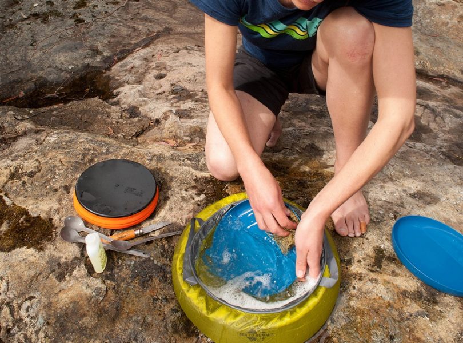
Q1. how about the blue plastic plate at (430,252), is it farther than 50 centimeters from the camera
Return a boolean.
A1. True

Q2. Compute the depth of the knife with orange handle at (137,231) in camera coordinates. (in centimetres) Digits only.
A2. 115.6

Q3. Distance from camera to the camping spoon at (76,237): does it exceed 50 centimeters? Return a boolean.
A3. True

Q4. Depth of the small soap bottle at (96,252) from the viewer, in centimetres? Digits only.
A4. 105.5

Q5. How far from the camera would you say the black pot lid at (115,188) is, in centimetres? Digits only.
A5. 121.1

